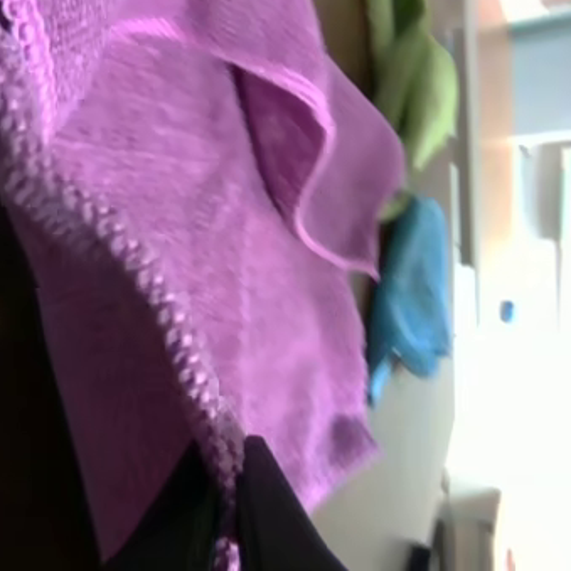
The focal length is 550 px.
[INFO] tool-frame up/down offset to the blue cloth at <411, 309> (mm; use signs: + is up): -129
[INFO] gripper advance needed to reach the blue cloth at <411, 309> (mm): 274
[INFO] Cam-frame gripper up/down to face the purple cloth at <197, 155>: up
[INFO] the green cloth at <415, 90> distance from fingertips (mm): 361
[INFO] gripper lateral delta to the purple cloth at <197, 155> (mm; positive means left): 8
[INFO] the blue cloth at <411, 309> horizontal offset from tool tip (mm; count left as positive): -137
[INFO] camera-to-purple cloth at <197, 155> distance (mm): 178
